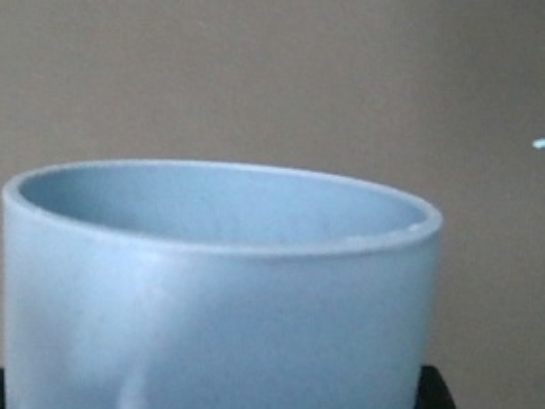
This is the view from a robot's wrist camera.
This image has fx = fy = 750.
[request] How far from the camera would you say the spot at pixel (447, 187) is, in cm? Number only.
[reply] 36.0
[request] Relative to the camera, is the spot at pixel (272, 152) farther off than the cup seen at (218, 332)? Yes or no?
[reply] Yes.
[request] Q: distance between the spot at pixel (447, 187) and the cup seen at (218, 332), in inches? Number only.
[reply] 10.8
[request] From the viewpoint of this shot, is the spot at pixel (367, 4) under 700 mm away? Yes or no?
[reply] Yes.
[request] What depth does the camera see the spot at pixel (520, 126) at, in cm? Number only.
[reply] 34.9
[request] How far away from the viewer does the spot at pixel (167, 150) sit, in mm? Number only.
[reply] 364
